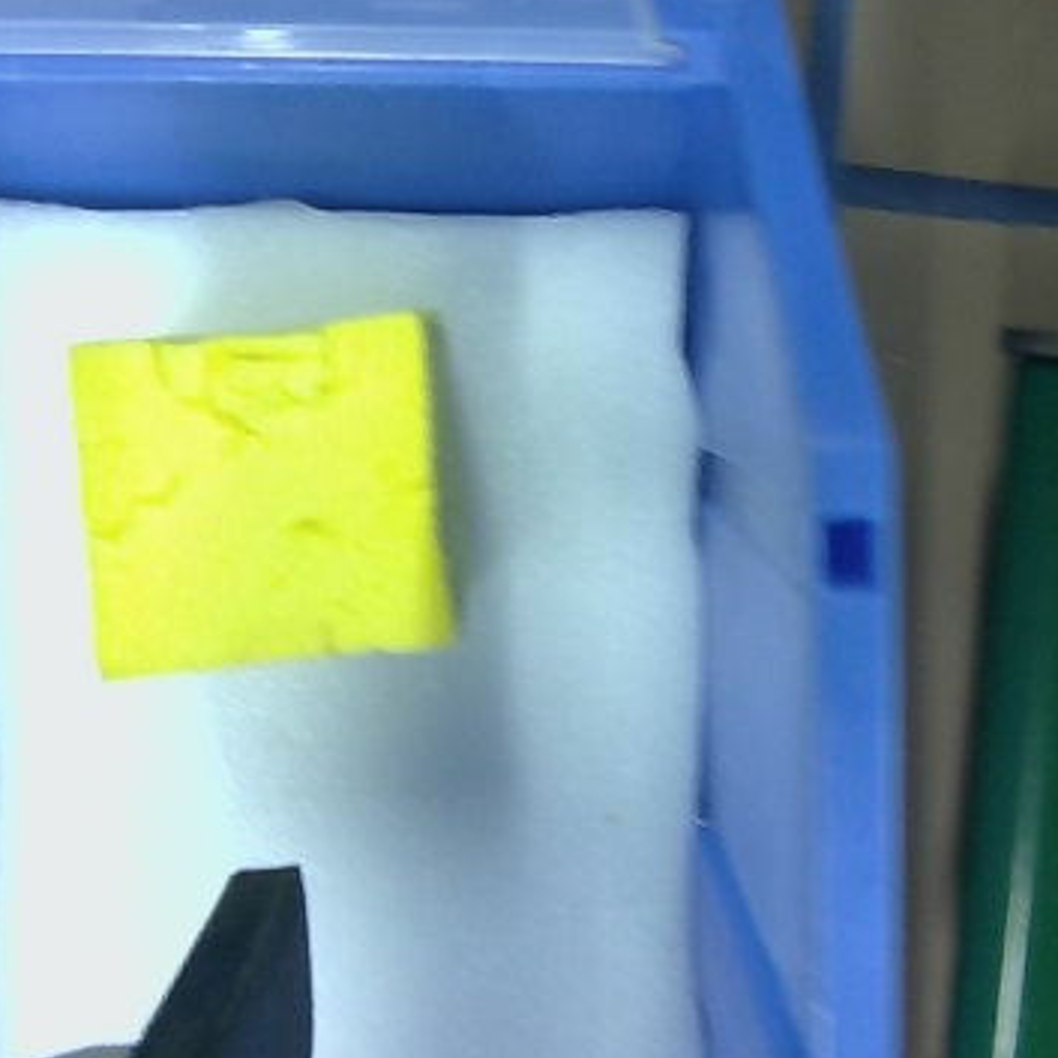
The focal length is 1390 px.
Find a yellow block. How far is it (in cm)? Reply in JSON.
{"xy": [256, 469], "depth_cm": 23.6}
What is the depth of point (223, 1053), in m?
0.112
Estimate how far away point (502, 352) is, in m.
0.295
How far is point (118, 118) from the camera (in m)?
0.269
